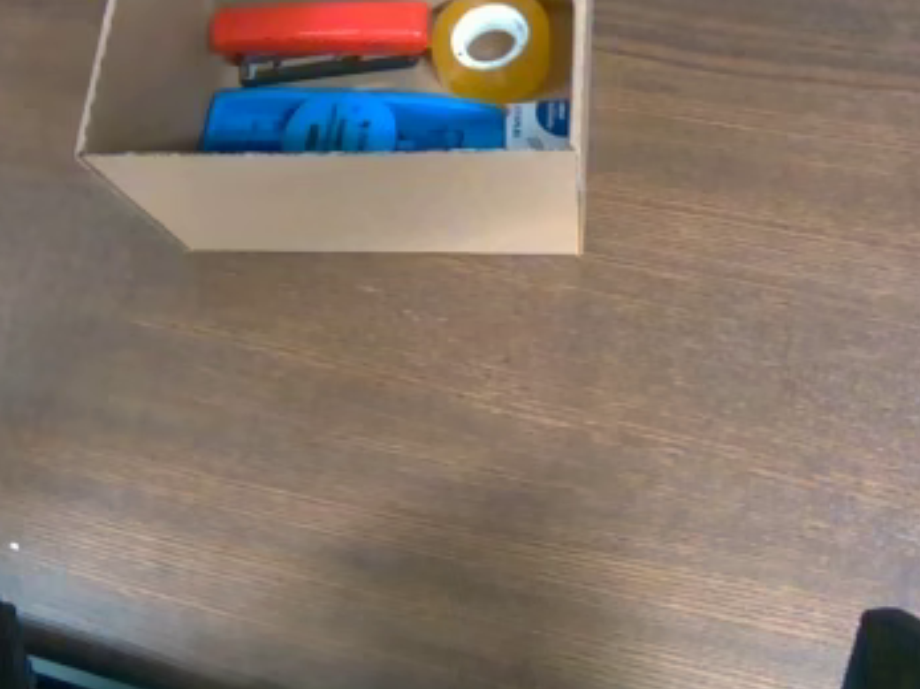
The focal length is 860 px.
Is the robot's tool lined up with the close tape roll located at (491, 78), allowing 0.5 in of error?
No.

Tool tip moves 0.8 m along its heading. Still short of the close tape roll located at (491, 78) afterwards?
No.

